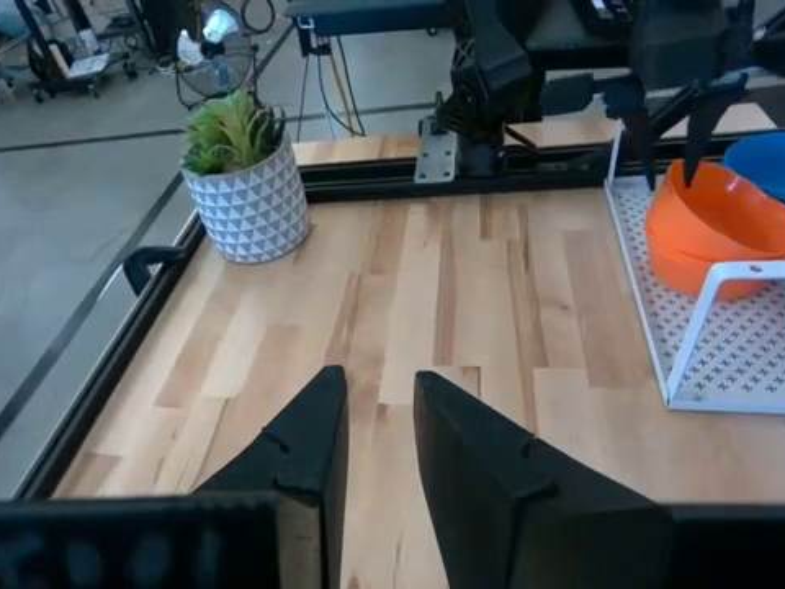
fingers to the white perforated rack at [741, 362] how far
a: 44 cm
b: 24 cm
=> a: 44 cm
